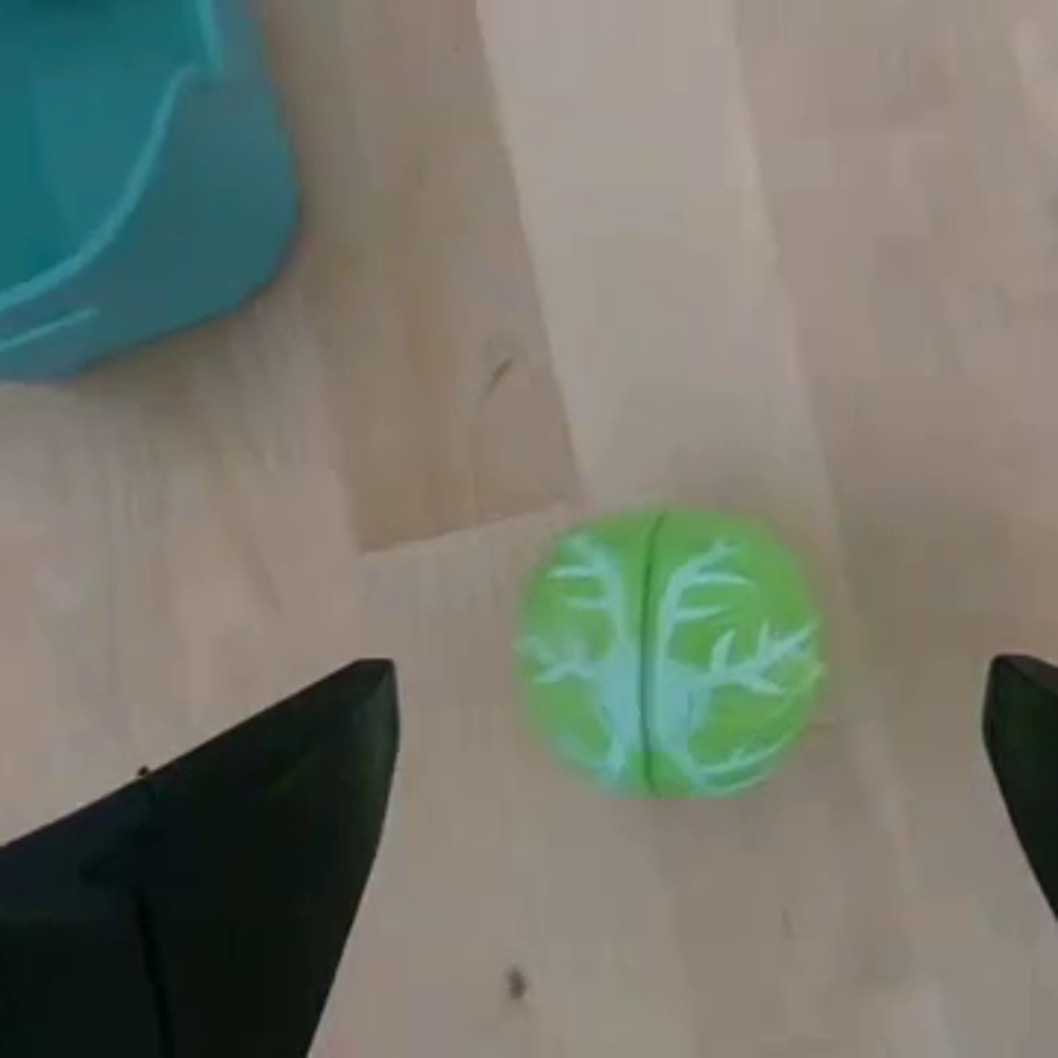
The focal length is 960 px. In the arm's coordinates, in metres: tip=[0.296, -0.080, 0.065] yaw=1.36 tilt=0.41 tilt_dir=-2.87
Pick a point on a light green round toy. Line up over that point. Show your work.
Light green round toy: pixel (668, 662)
Where the gripper would land: (716, 654)
Error right in the picture ≈ -0.008 m
Error up in the picture ≈ -0.002 m
Picture right, in the arm's axes = (cos(yaw), sin(yaw)) = (cos(1.36), sin(1.36)) = (0.209, 0.978)
Picture up, in the arm's axes = (-sin(yaw), cos(yaw)) = (-0.978, 0.209)
Move = error right × picture right + error up × picture up = -0.008 × (0.209, 0.978) + (-0.002) × (-0.978, 0.209) = (0.000, -0.008) m
Goal = tip + move = (0.296, -0.080) + (0.000, -0.008) = (0.296, -0.088) m
Distance to move = √(0.000² + (-0.008)²) = 0.008 m
Already lined up (within 0.02 m)? 0.008 < 0.02, so yes
